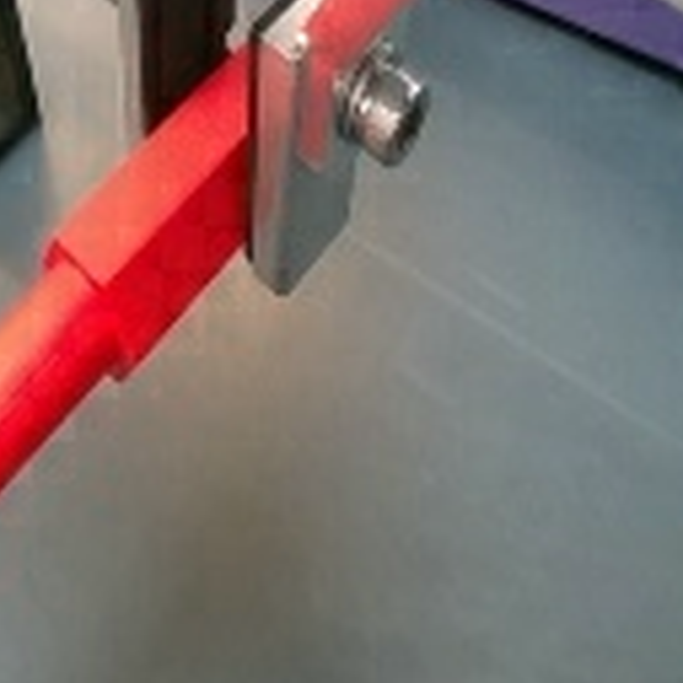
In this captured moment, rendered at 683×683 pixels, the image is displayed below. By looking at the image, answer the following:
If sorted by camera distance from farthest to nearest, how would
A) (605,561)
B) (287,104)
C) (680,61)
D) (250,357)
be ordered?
1. (680,61)
2. (250,357)
3. (605,561)
4. (287,104)

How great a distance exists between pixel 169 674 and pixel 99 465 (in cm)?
4.6

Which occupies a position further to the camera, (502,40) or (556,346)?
(502,40)

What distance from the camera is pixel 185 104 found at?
14.5 cm

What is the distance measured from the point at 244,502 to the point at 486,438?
6.1 centimetres

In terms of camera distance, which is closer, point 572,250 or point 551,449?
point 551,449

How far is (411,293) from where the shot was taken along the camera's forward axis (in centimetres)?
23.6

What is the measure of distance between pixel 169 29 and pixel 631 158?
165mm

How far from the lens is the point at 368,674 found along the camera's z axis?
0.18 m

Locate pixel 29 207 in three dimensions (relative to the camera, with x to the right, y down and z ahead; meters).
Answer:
(-0.095, -0.031, 0.245)

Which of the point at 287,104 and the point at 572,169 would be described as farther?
the point at 572,169

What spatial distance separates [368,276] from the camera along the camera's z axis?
23.8 centimetres

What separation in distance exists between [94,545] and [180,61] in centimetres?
9.2

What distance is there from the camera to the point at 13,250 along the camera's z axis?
236 mm

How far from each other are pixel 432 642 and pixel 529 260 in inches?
3.56

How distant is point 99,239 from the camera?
5.18 inches

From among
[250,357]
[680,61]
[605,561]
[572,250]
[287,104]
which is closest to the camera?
[287,104]

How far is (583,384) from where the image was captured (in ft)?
0.74

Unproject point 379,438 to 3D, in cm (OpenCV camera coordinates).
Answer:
(0.9, 1.8, 21.4)

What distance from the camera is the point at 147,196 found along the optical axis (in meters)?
0.14

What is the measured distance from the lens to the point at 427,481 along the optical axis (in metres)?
0.21

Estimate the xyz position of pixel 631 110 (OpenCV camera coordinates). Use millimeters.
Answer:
(86, -53, 273)
